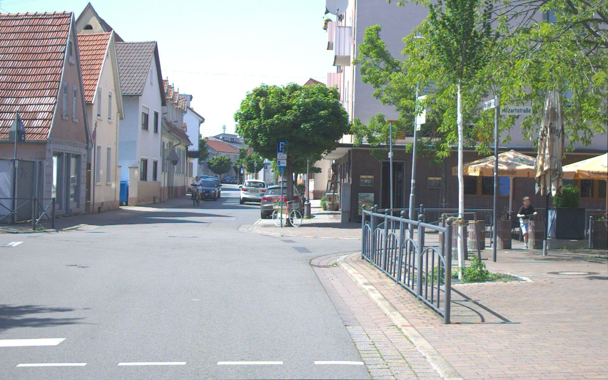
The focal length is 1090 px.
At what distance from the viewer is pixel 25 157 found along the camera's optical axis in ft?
109

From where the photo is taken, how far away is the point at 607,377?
791 centimetres

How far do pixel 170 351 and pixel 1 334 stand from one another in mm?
2231

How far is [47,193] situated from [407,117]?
13.4 m

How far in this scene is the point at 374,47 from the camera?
116 feet

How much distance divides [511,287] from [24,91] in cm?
2819

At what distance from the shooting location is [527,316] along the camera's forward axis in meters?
11.4

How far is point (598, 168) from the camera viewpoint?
33241 millimetres

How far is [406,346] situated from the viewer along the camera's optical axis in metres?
9.63

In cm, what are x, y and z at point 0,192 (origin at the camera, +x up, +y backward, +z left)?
(-18, -3345, 930)

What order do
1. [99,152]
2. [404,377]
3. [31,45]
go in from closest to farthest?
[404,377], [31,45], [99,152]

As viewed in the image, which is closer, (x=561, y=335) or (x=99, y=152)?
(x=561, y=335)

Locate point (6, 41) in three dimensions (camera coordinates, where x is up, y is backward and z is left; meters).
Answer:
(5.40, -40.87, 11.12)

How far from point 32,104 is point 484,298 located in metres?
28.2

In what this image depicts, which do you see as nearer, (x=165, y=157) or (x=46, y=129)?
(x=46, y=129)

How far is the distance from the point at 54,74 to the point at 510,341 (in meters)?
31.9

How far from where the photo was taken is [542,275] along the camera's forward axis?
53.5 feet

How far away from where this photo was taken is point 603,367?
8.27 meters

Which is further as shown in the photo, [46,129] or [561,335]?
[46,129]

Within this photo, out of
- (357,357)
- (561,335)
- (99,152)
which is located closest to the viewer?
(357,357)

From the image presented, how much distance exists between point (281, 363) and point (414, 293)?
5576mm

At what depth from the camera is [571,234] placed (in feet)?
77.7

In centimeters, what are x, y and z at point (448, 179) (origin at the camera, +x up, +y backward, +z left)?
(26, -4031, -545)
